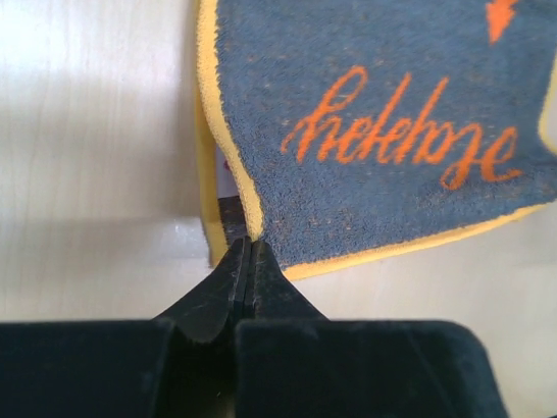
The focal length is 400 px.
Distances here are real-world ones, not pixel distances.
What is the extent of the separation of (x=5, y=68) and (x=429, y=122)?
0.714 ft

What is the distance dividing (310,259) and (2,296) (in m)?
0.145

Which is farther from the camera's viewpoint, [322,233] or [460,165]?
[460,165]

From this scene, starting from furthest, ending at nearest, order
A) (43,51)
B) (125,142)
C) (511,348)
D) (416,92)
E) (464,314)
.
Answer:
(511,348), (464,314), (416,92), (125,142), (43,51)

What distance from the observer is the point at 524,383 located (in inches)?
15.91

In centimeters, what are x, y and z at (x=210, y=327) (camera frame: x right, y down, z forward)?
(-1.2, 2.1, 7.3)

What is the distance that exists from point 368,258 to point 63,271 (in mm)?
167

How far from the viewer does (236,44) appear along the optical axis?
0.617ft

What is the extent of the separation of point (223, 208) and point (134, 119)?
0.185 ft

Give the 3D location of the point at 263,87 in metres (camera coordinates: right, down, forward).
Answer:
(-0.008, -0.061, 0.201)

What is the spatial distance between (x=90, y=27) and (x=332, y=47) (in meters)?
0.116

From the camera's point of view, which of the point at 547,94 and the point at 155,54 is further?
the point at 547,94

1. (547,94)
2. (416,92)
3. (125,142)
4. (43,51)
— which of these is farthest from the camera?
(547,94)

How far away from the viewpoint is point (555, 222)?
0.360m

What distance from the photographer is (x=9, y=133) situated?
15.6 cm

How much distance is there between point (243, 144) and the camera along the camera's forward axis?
0.609ft

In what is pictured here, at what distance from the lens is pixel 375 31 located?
0.720 feet

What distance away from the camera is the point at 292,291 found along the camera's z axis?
9.9 centimetres

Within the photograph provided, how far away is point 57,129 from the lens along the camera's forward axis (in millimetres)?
163

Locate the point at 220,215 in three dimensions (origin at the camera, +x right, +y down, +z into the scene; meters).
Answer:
(-0.028, 0.002, 0.194)

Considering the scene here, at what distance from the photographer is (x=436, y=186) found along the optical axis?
0.832 ft

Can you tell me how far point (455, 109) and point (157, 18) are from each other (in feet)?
0.598
